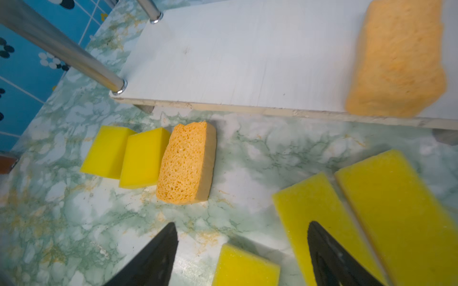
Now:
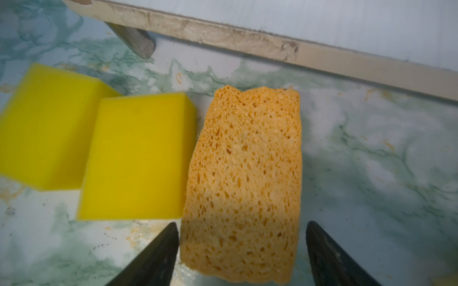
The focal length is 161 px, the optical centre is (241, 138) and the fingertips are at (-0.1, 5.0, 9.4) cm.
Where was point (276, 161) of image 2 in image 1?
[195, 153]
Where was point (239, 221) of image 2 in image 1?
[179, 180]
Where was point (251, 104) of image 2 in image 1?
[188, 130]
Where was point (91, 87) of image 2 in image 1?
[124, 132]
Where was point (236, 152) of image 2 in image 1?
[180, 152]
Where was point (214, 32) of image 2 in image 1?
[164, 103]
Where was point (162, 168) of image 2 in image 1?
[152, 162]
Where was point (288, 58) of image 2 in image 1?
[194, 108]
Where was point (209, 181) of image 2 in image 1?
[169, 165]
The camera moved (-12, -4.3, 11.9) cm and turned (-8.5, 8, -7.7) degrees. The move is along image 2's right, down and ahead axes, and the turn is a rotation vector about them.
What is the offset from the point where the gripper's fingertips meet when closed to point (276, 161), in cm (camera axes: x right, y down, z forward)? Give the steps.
Match in image 1: (195, 153)
Lens distortion: small
With the camera's turn undone = (195, 153) rotated by (8.5, -8, 7.7) degrees = (169, 121)
Shift in x = 169 - 276 = -107 px
Pixels from centre = 169 - 241 = -72 px
Depth = (focal length * move right - pixels from centre * move ahead) / shift = (161 * (-12) - (-72) * 11.9) / (-107) = (-1932 - (-856.8)) / (-107) = -1075.2 / (-107) = 10.0 cm
Right of the camera = (x - centre x) * depth / focal length = (276 - 241) * 10.0 / 161 = 2.2 cm
Down from the camera = (y - centre y) * depth / focal length = (161 - 138) * 10.0 / 161 = 1.4 cm
Offset = (right, down, depth) - fingertips = (2.2, 1.4, 10.0) - (-0.1, 5.0, 9.4) = (2.3, -3.6, 0.6) cm
Would the fingertips close on that exact spot? no
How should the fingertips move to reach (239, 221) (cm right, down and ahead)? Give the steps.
Match in image 1: (179, 180)
Lens distortion: small
With the camera's turn undone = (179, 180) rotated by (8.5, -8, 7.7) degrees = (150, 147)
Shift in x = 150 - 239 = -89 px
Pixels from centre = 150 - 241 = -91 px
Depth = (focal length * move right - pixels from centre * move ahead) / shift = (161 * (-12) - (-91) * 11.9) / (-89) = (-1932 - (-1082.9)) / (-89) = -849.1 / (-89) = 9.5 cm
Right of the camera ~ -0.1 cm
Down from the camera ~ 4.7 cm
Offset = (right, down, depth) - fingertips = (-0.1, 4.7, 9.5) - (-0.1, 5.0, 9.4) = (0.0, -0.3, 0.1) cm
Would the fingertips close on that exact spot? yes
